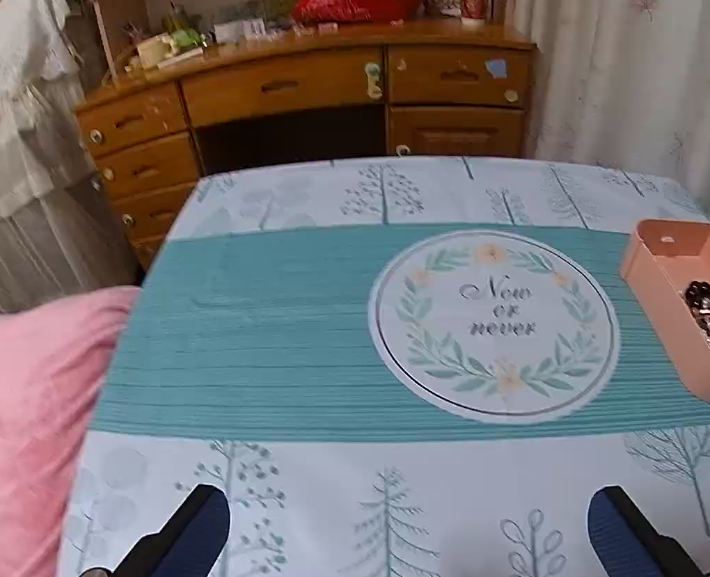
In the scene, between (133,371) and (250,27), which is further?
(250,27)

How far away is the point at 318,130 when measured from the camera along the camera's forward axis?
107.7cm

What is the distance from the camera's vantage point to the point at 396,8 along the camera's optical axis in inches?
37.97

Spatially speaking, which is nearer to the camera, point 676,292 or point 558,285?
point 676,292

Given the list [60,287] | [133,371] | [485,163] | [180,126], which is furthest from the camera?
[60,287]

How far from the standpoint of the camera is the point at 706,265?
1.140 ft

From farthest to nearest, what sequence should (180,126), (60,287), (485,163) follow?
(60,287) → (180,126) → (485,163)

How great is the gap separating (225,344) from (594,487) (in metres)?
0.289

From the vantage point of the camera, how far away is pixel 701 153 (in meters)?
0.439

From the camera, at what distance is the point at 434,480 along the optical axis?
23.6 centimetres

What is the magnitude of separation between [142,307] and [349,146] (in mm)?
840

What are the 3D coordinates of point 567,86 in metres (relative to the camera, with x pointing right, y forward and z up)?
(0.416, 0.742, 0.442)

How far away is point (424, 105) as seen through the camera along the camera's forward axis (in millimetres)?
968

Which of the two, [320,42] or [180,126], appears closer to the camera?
[320,42]

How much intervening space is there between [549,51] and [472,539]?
979 mm

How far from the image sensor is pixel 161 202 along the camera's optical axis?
115.7cm

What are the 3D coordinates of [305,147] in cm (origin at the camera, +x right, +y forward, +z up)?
(-14.0, 112.3, 38.8)

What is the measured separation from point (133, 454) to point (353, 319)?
200 millimetres

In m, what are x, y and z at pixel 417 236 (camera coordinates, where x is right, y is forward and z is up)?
(0.059, 0.406, 0.051)

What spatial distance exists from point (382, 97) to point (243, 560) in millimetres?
980

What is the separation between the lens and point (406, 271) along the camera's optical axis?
37.1cm

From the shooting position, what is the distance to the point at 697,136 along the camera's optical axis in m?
0.439

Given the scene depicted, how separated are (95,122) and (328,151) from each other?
67.0 cm
